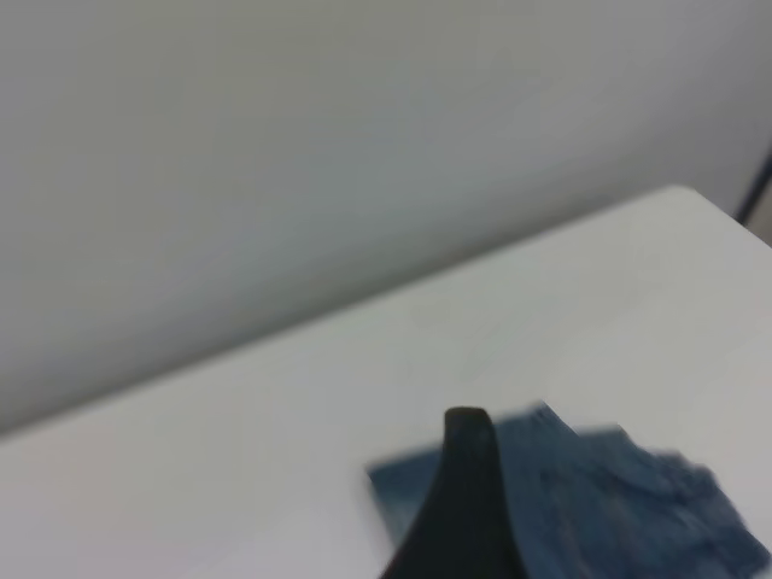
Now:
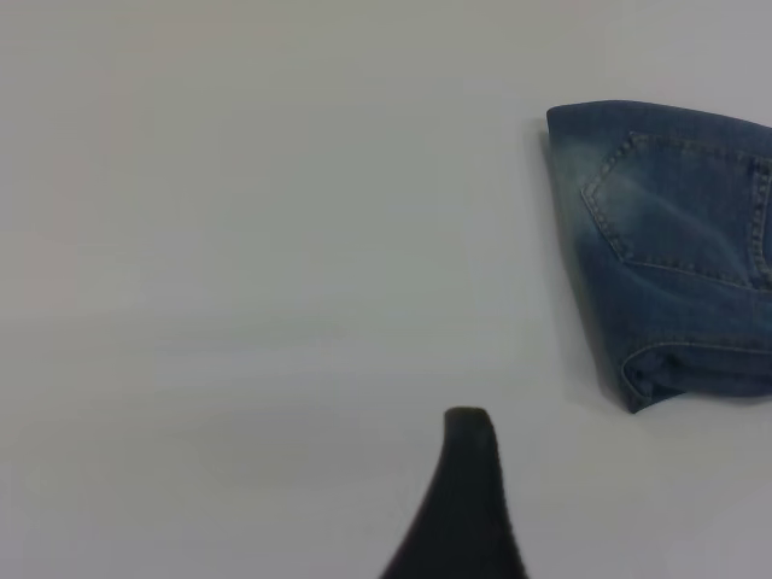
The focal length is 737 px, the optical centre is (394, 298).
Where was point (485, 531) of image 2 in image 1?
on the gripper
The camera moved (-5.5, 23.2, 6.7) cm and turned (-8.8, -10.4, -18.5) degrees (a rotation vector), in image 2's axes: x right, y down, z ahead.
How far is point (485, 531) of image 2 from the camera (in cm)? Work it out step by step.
Match in image 1: it moves with the camera, so can't triangulate
Depth by eye ~ 8.8 cm
